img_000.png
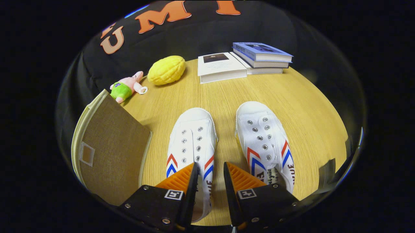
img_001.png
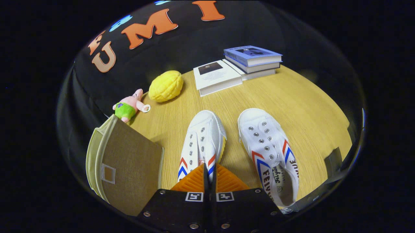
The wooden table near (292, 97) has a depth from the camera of 9.6 inches.
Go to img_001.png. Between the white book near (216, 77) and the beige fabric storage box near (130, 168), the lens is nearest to the beige fabric storage box.
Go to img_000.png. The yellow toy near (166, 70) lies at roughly 12.0 inches from the camera.
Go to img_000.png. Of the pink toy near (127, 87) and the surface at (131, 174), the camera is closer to the surface at (131, 174).
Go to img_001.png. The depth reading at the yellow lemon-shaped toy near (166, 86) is 13.6 inches.
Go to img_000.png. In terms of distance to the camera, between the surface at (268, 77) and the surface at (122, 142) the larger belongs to the surface at (268, 77).
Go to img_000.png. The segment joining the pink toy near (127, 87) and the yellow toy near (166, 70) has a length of 9.1 inches.
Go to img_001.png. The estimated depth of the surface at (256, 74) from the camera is 13.5 inches.
